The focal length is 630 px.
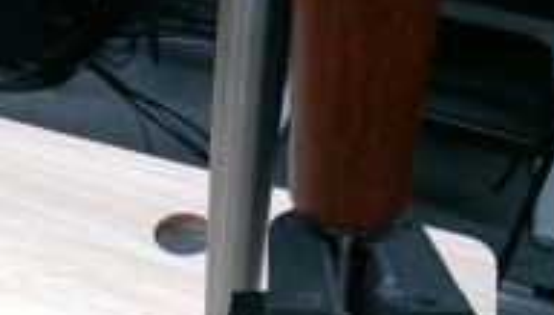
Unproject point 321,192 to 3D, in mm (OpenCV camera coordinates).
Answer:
(7, 5, 92)

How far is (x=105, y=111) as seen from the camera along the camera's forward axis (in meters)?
1.819

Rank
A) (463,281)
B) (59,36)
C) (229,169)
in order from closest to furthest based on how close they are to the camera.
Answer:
(229,169)
(463,281)
(59,36)

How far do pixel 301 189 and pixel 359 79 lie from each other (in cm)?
2.0

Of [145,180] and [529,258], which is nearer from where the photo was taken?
[145,180]

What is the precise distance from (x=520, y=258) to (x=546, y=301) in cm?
14.1

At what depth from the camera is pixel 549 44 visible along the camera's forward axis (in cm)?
146.0

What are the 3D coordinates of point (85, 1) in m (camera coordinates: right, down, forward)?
(-0.587, -0.472, 1.977)

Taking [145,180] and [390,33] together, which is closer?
[390,33]

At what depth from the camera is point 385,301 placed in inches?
3.14

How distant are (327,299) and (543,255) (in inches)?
60.83

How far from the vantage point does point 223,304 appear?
20.2 centimetres

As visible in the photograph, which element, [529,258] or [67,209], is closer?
[67,209]

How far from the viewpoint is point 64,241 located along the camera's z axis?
1.586ft

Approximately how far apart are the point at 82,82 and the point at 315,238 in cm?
194.6

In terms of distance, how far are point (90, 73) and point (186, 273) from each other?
1.625m

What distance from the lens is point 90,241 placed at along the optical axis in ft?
1.595

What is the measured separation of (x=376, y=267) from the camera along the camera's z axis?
0.288 feet

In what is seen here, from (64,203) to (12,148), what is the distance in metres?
0.094

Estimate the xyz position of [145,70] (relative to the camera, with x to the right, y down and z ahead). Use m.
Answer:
(-0.415, -0.269, 2.025)

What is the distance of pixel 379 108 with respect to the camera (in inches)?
3.34

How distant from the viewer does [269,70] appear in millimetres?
158

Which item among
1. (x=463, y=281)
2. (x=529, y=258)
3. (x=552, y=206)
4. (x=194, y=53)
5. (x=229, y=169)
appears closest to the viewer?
(x=229, y=169)
